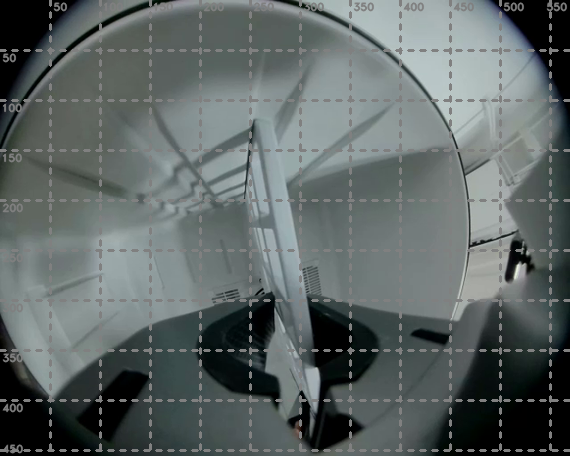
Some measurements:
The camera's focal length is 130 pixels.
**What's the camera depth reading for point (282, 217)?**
6.4 cm.

